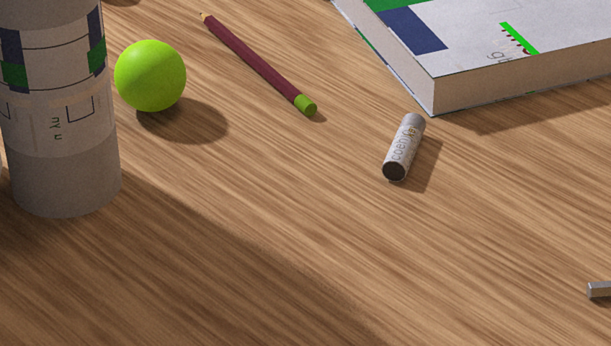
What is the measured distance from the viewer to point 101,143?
650 millimetres

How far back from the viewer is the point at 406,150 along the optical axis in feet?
2.253

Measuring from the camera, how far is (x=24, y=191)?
2.162 ft

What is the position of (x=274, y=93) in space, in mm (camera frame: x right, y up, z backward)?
(-19, 49, -760)

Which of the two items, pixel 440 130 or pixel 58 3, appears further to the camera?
pixel 440 130

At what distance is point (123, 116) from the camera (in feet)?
2.431

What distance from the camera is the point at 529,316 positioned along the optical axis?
23.53 inches

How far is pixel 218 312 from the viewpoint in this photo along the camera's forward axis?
1.975 ft

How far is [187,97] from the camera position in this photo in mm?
757

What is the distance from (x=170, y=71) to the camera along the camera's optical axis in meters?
0.720

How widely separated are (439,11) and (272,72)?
0.373 feet

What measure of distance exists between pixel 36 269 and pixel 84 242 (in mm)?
30

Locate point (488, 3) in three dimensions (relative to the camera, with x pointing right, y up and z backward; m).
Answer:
(0.116, 0.108, -0.790)

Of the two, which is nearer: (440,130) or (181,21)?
(440,130)

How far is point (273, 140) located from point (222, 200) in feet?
0.205

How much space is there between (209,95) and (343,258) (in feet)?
0.569

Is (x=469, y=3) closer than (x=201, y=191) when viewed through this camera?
No
